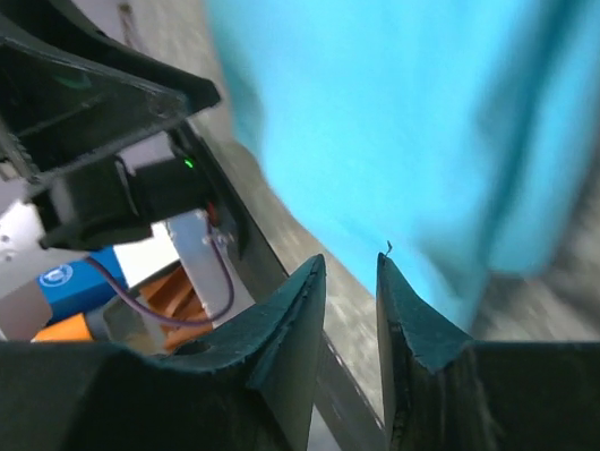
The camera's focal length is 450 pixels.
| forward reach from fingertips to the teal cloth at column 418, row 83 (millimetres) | 30 |
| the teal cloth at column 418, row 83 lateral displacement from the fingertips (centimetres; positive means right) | 2.0 |
